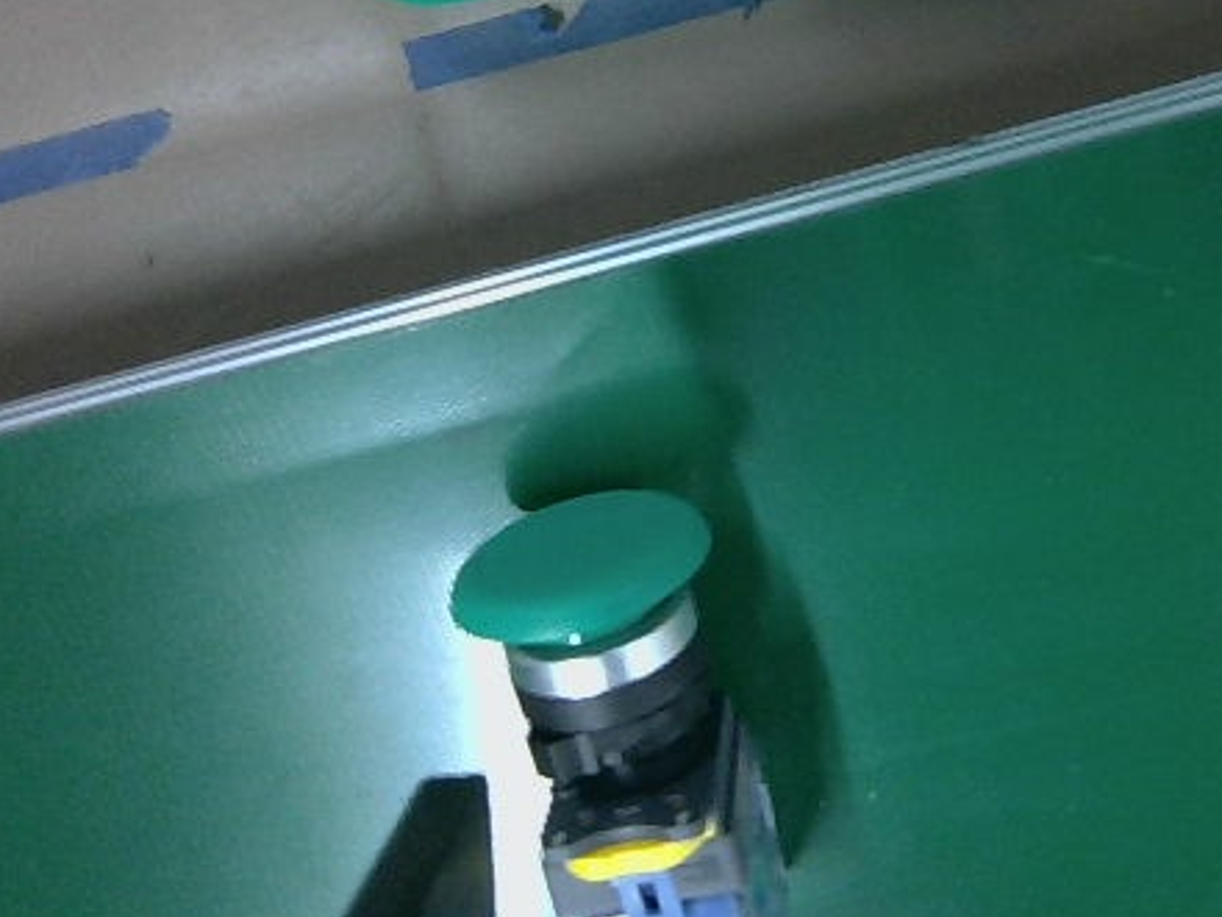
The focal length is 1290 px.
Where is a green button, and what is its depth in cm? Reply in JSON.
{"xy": [581, 568], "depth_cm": 18.4}
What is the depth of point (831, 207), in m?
0.192
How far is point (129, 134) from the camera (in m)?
0.258
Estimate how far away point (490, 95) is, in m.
0.255
